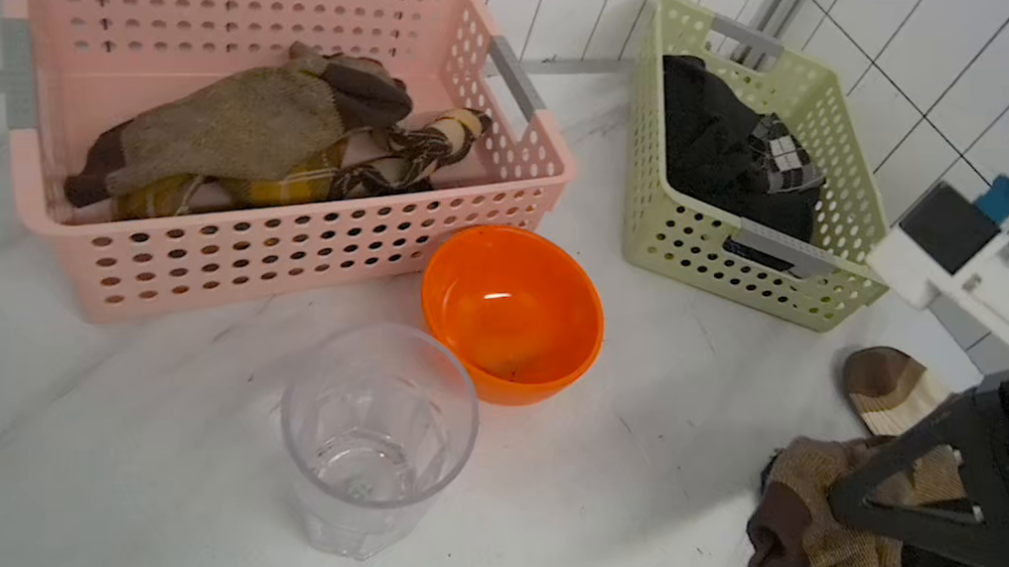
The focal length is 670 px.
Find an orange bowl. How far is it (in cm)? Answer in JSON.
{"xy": [513, 307], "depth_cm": 43.6}
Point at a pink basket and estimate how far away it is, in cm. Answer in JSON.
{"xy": [122, 30], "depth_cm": 43.6}
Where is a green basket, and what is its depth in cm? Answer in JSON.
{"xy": [804, 282], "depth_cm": 52.0}
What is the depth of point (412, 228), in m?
0.41
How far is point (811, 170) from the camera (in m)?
0.62
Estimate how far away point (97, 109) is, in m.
0.43
